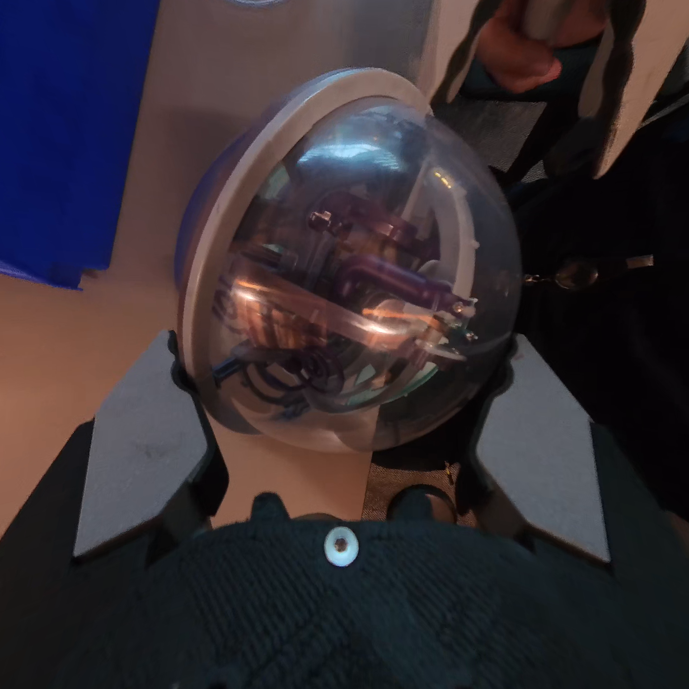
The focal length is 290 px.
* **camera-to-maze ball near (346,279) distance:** 4 inches.
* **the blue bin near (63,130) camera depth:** 6 inches.
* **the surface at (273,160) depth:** 3 inches.
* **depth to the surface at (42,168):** 6 inches.
